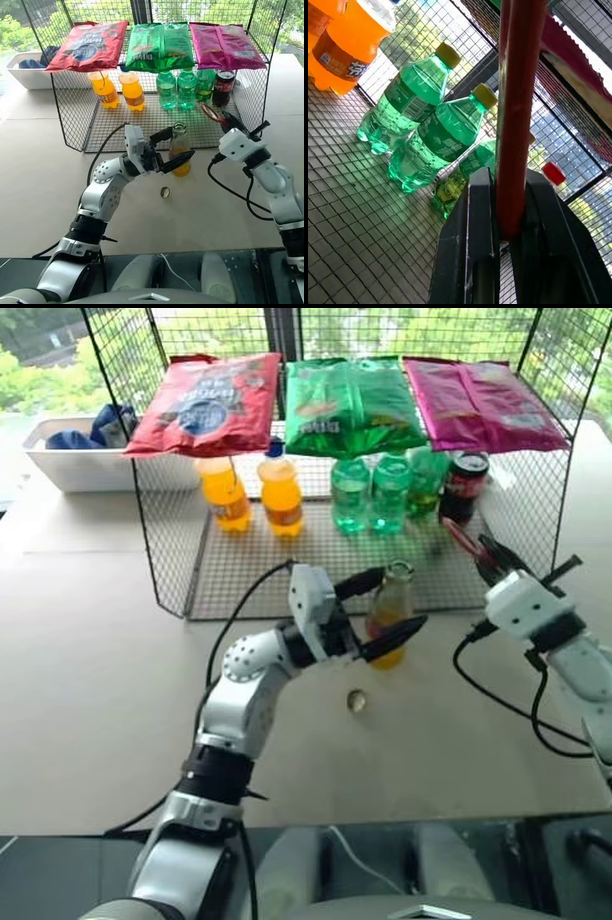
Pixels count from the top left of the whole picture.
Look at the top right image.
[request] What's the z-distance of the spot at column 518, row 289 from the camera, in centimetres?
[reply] Close to 6.5 cm.
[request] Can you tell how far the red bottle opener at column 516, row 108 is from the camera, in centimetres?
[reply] That's 6.0 cm.
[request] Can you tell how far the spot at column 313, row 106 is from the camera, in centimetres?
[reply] 27.8 cm or so.
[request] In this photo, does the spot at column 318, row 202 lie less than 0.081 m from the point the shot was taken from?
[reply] No.
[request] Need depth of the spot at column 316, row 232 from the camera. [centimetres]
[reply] The depth is 17.7 cm.
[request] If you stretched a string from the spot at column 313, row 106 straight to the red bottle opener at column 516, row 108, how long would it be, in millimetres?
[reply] Around 280 mm.
